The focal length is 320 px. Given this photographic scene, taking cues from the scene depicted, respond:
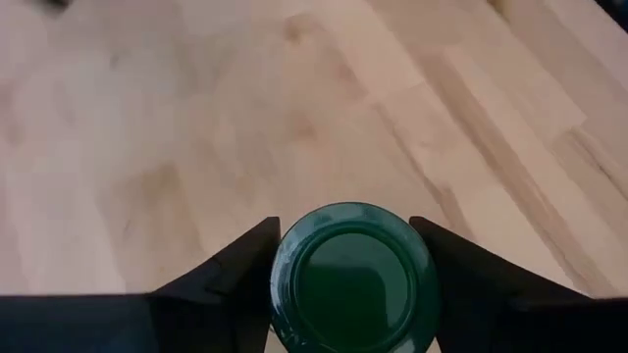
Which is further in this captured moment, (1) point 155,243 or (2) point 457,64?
(2) point 457,64

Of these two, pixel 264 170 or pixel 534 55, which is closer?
pixel 264 170

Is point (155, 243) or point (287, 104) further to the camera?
point (287, 104)

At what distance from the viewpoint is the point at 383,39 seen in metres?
0.247

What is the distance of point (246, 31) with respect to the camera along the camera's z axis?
242 millimetres

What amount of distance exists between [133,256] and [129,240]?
1.0 cm

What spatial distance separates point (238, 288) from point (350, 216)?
0.035m

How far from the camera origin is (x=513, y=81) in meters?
0.240

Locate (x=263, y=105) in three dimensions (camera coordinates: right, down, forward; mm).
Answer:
(-37, -51, 220)

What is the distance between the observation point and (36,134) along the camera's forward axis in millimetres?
203

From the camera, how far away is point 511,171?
0.213 meters

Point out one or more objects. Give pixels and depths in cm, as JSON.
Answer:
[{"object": "round green-lidded jar", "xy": [353, 277], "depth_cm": 7.8}]

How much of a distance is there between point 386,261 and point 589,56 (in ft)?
0.960

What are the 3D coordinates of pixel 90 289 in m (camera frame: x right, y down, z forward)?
(-0.125, 0.061, 0.174)

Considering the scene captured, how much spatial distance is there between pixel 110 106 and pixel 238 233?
0.415 ft

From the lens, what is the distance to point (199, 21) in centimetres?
24.3

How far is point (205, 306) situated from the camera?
0.047m

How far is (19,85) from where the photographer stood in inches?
8.44
